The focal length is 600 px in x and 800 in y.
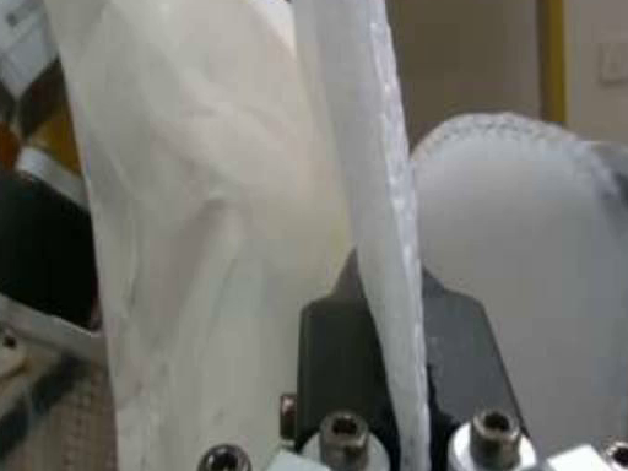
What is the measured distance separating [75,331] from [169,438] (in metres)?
0.059

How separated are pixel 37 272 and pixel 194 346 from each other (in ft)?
0.218

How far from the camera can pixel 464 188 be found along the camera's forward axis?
0.202 metres

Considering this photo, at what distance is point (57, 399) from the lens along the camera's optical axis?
20.5 centimetres

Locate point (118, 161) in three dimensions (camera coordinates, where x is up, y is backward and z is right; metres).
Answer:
(0.016, -0.177, -0.057)

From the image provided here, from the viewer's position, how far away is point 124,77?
0.178m

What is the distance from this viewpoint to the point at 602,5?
1.627 m

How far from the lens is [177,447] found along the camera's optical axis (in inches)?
6.09

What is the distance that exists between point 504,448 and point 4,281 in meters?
0.157

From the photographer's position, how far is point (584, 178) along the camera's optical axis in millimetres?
184

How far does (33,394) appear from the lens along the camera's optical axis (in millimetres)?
205

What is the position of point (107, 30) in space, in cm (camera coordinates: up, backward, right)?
(4.6, -18.3, -6.1)

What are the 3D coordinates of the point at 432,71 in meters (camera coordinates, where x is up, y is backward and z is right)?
(0.346, -1.722, 0.338)

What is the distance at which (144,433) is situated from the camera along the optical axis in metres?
0.160

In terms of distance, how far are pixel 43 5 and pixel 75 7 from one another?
0.028m

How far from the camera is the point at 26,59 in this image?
21.1cm

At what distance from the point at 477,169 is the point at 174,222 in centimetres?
10.0
